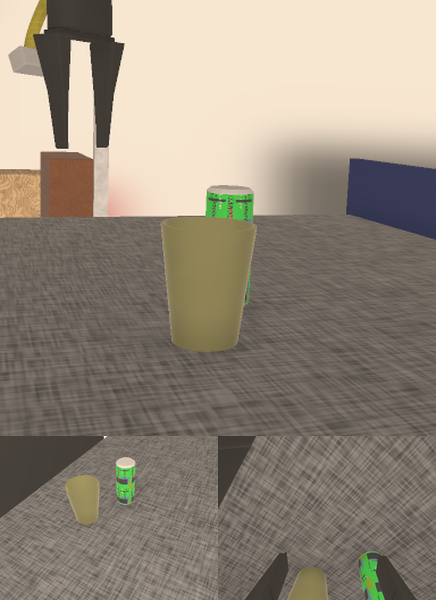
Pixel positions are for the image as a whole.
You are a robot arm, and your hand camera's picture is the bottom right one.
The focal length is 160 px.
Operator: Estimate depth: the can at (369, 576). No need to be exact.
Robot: Looks like 26 centimetres.
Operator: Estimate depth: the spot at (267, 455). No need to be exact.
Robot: Looks like 24 centimetres.
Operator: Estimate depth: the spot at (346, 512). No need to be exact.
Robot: Looks like 28 centimetres.
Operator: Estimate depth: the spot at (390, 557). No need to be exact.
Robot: Looks like 32 centimetres.
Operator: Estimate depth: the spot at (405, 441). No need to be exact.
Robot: Looks like 22 centimetres.
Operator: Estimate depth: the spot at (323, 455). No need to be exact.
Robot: Looks like 24 centimetres.
